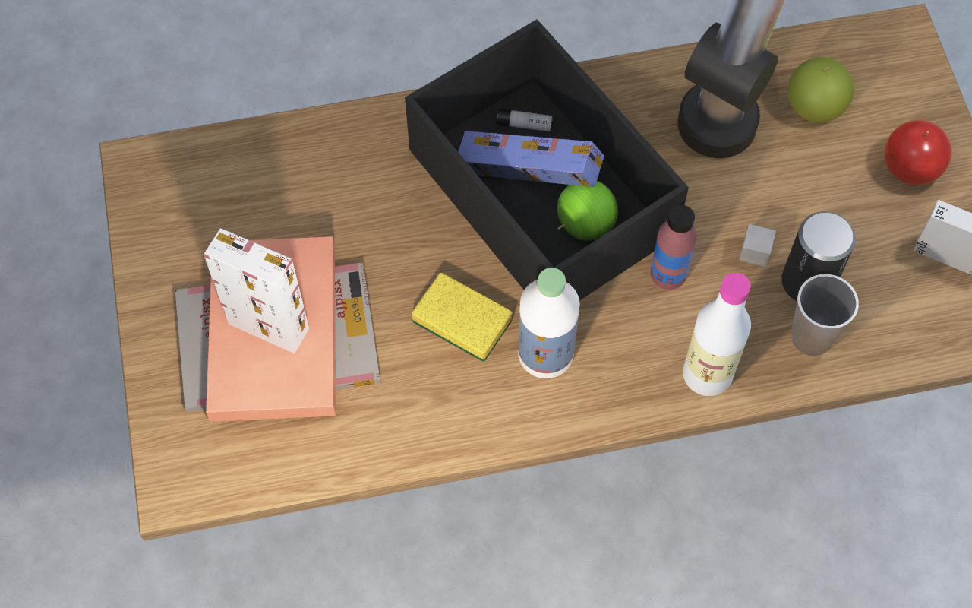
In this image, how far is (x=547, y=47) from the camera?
1885 mm

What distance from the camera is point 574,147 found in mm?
1807

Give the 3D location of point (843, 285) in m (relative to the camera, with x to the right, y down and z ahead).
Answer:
(0.414, -0.022, 1.749)

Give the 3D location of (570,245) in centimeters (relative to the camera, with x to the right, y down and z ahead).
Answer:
(10.5, -7.2, 187.5)

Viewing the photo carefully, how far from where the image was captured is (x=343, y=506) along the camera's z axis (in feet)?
8.215

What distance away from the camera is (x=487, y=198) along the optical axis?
1774 mm

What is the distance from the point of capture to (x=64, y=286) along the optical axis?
8.813 feet

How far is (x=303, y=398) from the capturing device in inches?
68.59

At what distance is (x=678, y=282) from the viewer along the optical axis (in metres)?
1.837

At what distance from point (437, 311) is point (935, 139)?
65.0 centimetres

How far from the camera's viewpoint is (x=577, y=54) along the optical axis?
2905mm

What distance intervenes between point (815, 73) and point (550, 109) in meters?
0.339

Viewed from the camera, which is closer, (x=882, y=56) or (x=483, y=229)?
(x=483, y=229)

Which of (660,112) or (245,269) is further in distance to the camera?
(660,112)

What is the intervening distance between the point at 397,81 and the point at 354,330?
45.57 inches

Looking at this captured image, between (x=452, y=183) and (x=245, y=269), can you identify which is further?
(x=452, y=183)

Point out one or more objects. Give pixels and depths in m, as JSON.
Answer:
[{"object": "can", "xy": [818, 250], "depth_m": 1.737}, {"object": "box", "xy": [532, 158], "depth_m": 1.828}]

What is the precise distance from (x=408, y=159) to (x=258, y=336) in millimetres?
324
